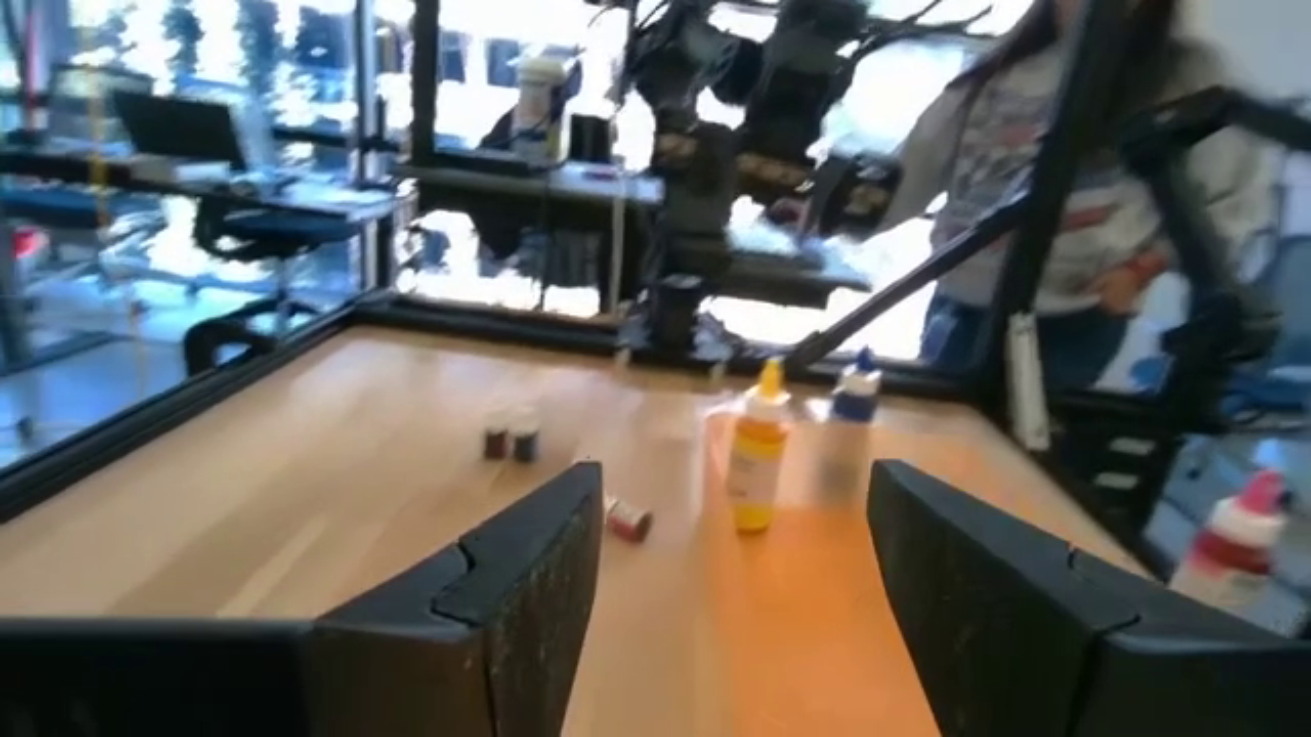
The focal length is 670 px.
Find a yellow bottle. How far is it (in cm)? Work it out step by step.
Position in the image: (763, 422)
Endpoints: (743, 531), (774, 358)
Span in pixels = sqrt((774 - 743)^2 + (531 - 358)^2) = 176 px
True span: about 11.9 cm
Distance from the camera = focal length * true span / span in pixels = 670 * 11.9 / 176 = 45.3 cm
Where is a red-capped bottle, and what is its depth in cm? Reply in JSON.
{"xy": [1221, 574], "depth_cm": 36.0}
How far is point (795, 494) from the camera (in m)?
0.51
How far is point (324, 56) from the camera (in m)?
3.23
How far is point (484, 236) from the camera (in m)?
1.08
